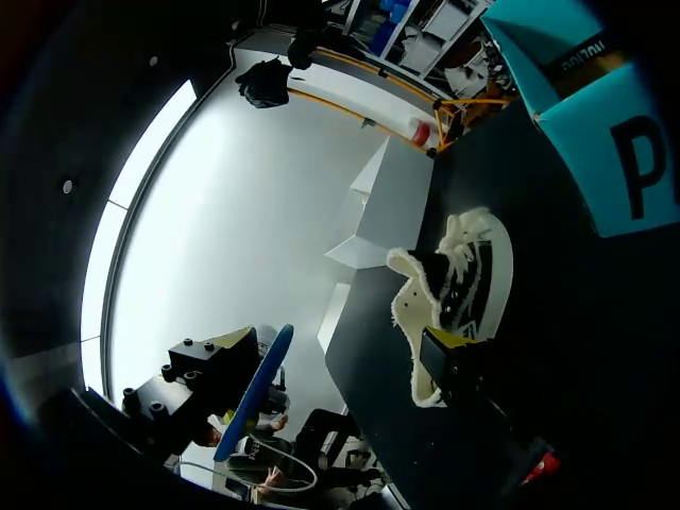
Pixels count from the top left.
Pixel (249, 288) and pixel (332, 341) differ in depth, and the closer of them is pixel (332, 341).
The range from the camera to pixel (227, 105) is 160.8cm.
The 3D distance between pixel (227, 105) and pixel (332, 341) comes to 220.4cm.
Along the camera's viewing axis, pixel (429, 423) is 22.0cm out.
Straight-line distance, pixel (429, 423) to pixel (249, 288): 154.9cm.
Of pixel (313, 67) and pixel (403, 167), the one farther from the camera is pixel (313, 67).
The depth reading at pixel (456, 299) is 19.7cm.
